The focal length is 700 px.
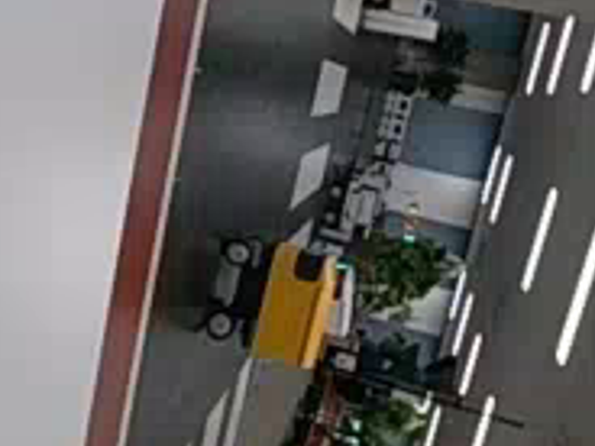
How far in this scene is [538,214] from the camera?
30.128 ft

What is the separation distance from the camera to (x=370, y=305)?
923.8cm

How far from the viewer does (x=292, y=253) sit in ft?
14.52

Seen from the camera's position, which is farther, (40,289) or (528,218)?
(528,218)

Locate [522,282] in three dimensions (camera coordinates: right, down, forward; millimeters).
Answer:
(2748, 735, 9045)

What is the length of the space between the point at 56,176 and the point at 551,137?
9941 mm

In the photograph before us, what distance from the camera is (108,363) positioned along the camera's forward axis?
3208 millimetres

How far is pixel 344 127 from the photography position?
9.44m

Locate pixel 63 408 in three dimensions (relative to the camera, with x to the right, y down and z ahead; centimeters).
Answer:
(-19.4, 15.4, 56.6)

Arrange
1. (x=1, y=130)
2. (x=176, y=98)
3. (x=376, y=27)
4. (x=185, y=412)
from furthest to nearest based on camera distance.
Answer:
(x=376, y=27) > (x=185, y=412) > (x=176, y=98) > (x=1, y=130)

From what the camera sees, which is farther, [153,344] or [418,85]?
[418,85]

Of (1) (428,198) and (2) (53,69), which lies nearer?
(2) (53,69)

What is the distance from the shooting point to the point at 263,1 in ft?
13.79

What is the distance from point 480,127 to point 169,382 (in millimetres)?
11647

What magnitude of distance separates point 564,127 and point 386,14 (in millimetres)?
2581

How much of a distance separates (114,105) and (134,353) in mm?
3181

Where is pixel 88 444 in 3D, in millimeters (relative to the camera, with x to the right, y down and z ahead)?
(-972, 1031, 3194)

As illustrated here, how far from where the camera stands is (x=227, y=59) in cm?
384.0

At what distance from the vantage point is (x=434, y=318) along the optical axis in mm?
14236

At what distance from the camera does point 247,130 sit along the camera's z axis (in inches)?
180.63

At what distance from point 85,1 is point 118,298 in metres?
2.83

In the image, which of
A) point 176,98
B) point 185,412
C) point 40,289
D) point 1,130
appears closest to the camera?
point 1,130

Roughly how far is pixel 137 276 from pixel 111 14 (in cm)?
293.2
